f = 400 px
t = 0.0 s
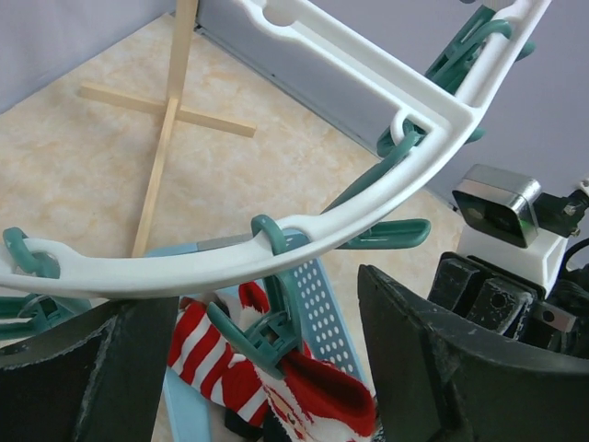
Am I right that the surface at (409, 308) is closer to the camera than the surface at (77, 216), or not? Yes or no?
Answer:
yes
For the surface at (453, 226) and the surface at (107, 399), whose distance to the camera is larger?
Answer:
surface at (453, 226)
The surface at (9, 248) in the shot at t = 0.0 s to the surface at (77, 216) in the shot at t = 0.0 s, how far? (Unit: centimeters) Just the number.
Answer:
45.5
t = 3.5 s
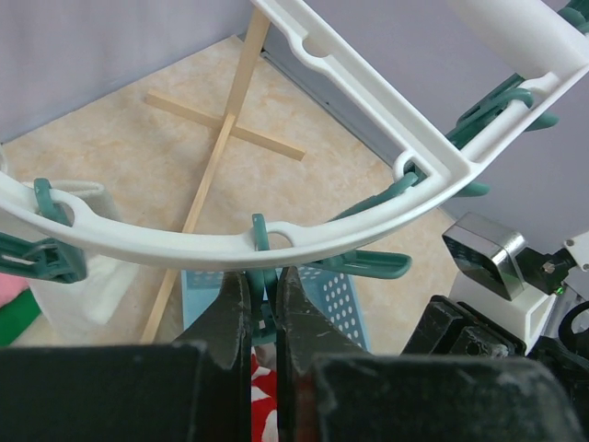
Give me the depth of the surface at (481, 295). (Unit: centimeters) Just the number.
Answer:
25.8
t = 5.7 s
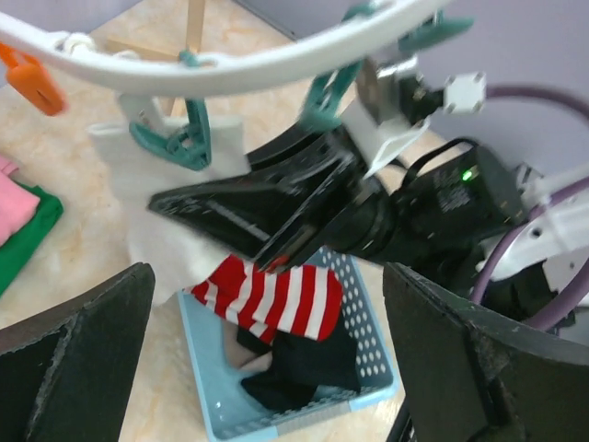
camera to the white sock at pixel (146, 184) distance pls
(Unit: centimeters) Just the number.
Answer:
23.7
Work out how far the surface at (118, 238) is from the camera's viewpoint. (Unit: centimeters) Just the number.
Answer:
49.5
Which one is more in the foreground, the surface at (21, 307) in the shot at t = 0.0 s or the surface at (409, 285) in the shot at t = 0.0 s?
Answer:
surface at (21, 307) in the shot at t = 0.0 s
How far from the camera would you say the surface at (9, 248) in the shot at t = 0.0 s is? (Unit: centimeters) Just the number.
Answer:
9.2
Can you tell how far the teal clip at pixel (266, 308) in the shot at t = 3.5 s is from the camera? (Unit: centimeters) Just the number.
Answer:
12.3
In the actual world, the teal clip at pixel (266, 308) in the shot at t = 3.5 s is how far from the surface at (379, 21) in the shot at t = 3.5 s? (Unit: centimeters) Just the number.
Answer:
68.4
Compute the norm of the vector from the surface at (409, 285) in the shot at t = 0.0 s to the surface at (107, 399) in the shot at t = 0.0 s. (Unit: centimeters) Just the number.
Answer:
59.4
